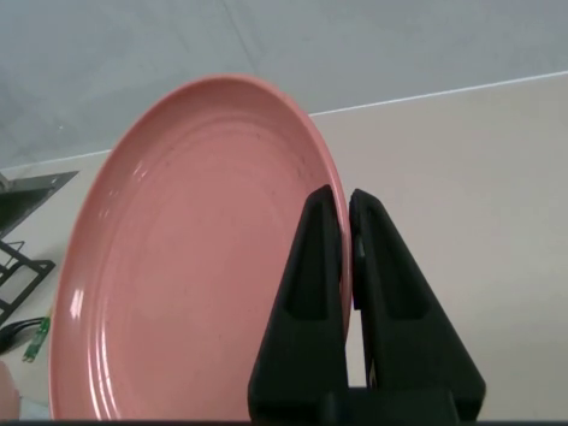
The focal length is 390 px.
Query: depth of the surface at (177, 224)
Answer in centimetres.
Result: That's 17.7cm.
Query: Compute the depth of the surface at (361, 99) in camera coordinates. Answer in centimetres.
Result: About 68.6cm.
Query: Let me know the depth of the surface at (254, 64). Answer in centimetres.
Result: Maybe 71.6cm.
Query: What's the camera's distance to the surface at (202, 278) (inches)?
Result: I'd estimate 6.4in.
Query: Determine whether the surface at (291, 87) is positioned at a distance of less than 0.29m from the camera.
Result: no
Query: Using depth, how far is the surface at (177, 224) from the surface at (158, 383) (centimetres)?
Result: I'd say 6.6cm.
